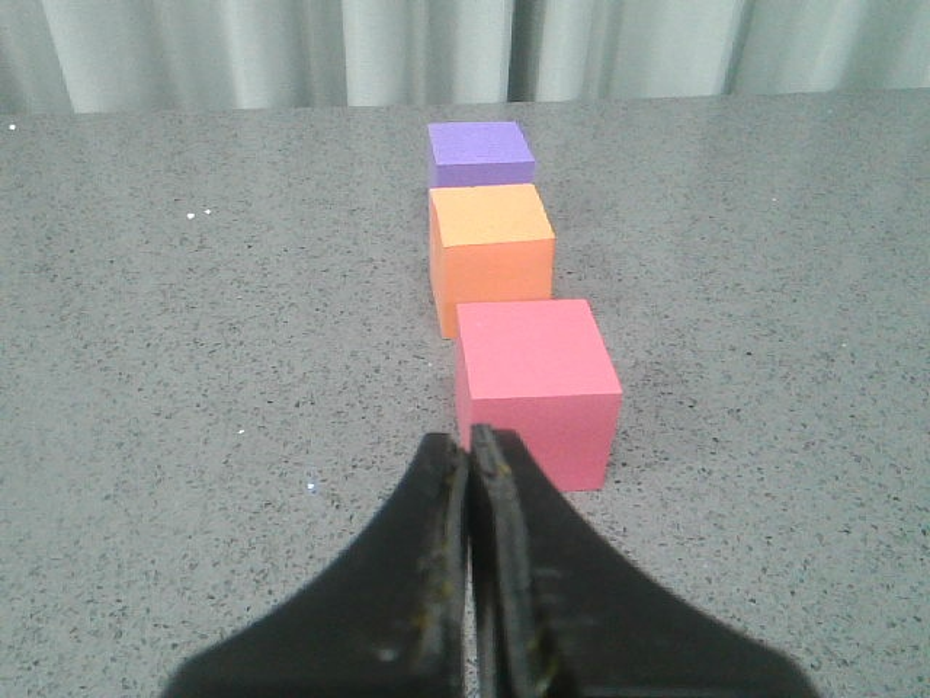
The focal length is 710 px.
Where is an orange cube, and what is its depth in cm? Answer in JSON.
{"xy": [491, 239], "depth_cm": 35.8}
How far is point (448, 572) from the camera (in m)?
0.078
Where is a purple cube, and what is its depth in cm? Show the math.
Position in the image: (472, 153)
Edges: (431, 155), (530, 152)
Span in the image = sqrt((530 - 431)**2 + (155 - 152)**2) = 99 px
True span ~ 6.1 cm
Depth = focal length * true span / span in the image = 710 * 6.1 / 99 = 43.7 cm
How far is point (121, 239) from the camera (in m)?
0.458
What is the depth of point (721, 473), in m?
0.323
